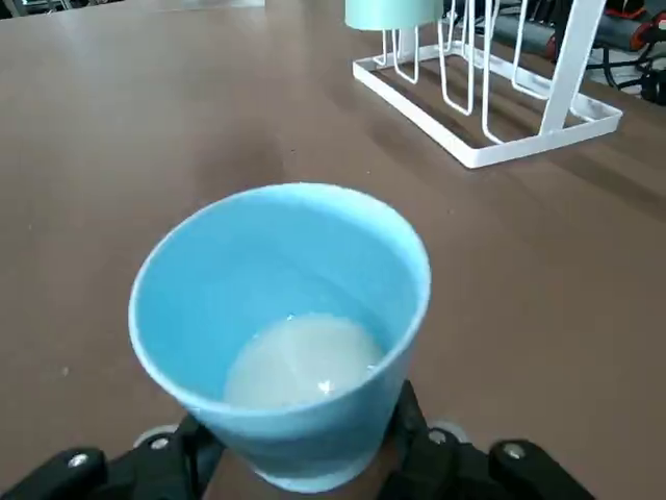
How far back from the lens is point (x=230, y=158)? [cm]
32
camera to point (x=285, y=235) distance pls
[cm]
14
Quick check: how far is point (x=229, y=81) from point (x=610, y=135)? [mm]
381
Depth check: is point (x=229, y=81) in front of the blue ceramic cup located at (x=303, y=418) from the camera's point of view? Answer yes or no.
No
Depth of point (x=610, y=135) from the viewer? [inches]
12
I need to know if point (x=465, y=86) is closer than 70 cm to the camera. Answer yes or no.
Yes
